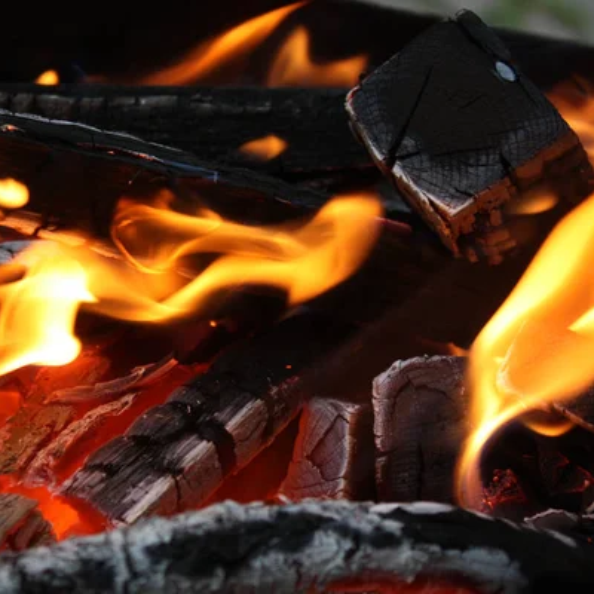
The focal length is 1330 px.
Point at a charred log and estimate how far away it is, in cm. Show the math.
Position in the image: (467, 134)
Endpoints: (392, 60), (559, 211)
Size in the image = √((559 - 392)² + (211 - 60)²) = 225 px
Actual size ≈ 10.5 cm
Distance = focal length · actual size / size in the image = 1330 · 10.5 / 225 = 62.1 cm
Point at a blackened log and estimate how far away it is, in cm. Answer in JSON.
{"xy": [23, 156], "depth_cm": 60.2}
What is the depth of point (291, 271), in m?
0.651
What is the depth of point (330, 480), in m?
0.598
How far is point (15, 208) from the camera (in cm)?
61.7
